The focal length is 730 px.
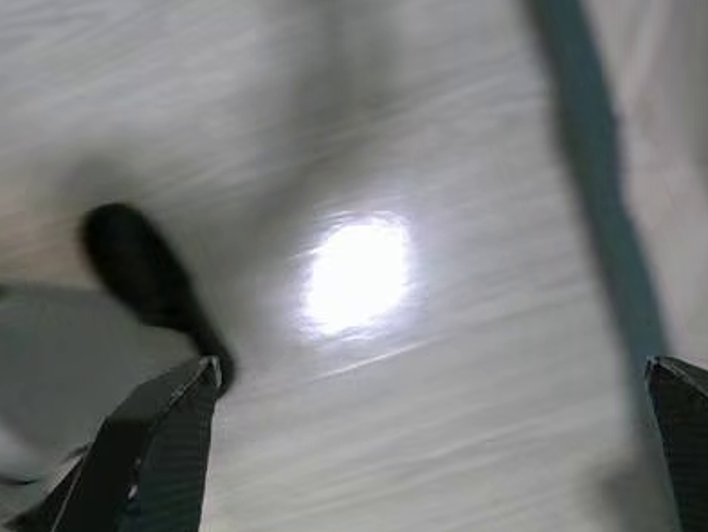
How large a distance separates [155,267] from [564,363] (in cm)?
36.9

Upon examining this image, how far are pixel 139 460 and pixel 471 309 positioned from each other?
0.58 meters

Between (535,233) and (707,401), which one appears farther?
(535,233)

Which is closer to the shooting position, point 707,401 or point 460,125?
point 707,401

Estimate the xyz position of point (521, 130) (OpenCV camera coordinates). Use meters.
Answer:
(0.142, -0.114, 0.618)

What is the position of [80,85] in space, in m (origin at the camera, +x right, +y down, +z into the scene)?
(-0.225, -0.148, 0.611)

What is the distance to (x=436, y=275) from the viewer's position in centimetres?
64.4

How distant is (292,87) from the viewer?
2.022 ft

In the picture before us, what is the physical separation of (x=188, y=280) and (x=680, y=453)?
0.57 metres

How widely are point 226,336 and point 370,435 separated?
15.8 centimetres

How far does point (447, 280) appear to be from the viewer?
645 mm

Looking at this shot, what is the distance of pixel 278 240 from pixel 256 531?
270 millimetres

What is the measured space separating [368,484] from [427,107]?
0.34 metres

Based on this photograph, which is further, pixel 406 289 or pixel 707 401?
pixel 406 289

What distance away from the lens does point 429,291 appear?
646 millimetres

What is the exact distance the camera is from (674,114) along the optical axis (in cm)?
36.3

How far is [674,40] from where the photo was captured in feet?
1.14

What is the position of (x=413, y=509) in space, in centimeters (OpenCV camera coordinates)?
(5.6, 22.7, 67.3)

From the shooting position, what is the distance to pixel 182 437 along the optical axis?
0.09 meters

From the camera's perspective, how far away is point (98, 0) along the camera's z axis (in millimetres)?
601

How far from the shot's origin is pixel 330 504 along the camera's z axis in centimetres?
66.9
